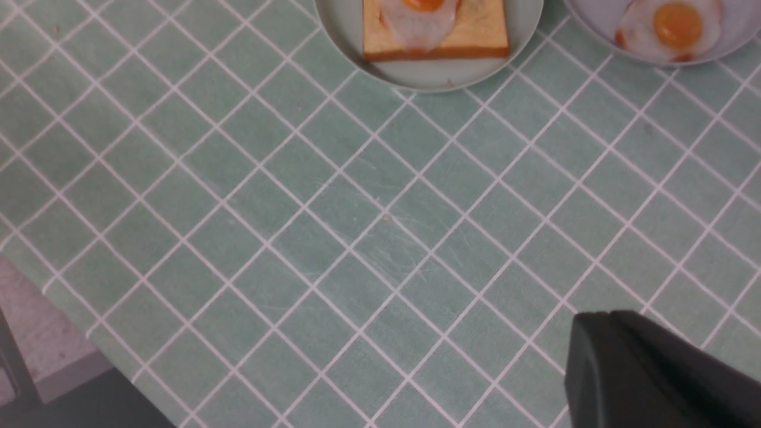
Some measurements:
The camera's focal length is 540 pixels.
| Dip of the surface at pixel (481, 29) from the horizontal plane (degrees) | 9 |
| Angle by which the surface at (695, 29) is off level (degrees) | 5 |
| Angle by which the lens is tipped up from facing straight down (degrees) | 15 |
